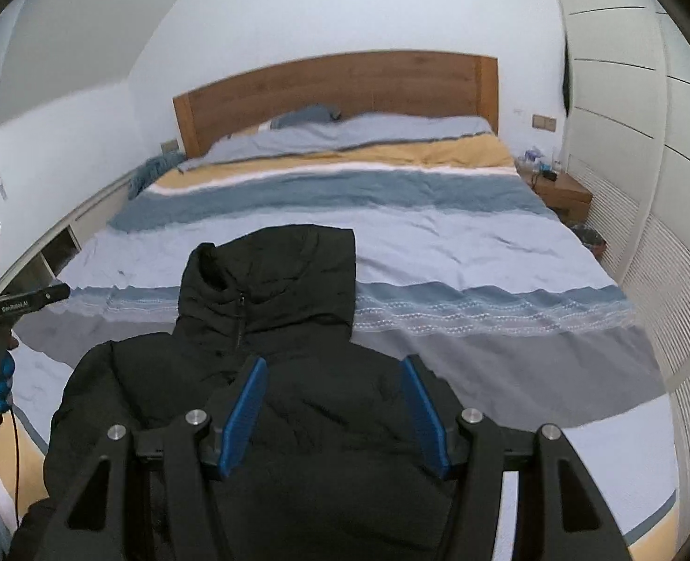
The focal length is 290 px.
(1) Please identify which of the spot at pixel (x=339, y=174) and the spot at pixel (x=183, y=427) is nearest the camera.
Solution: The spot at pixel (x=183, y=427)
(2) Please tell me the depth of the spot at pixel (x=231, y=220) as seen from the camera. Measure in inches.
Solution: 29.5 inches
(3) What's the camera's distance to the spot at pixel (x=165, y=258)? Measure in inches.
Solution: 24.9 inches
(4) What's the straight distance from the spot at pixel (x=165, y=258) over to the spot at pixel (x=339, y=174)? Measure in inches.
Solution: 24.1 inches
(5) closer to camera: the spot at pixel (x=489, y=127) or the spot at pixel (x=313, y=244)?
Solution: The spot at pixel (x=313, y=244)
